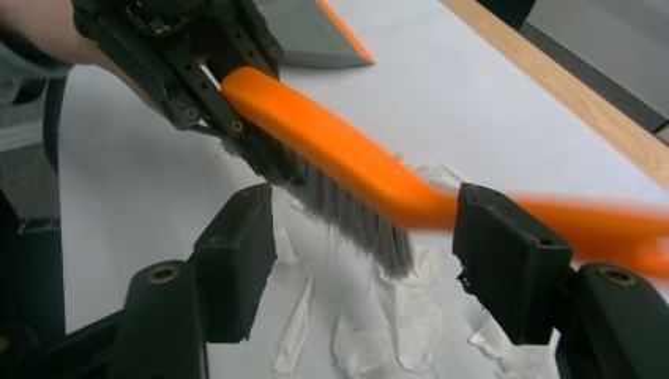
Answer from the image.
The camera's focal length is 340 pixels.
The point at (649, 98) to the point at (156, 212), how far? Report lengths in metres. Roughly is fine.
I get 2.05 m.
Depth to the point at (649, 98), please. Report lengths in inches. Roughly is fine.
Around 60 in.
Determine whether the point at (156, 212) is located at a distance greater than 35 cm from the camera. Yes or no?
No
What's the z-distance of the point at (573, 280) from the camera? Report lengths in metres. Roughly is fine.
0.07 m or so.
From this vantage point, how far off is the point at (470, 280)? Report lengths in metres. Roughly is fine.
Approximately 0.09 m.
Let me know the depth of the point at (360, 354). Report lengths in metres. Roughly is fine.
About 0.22 m from the camera.
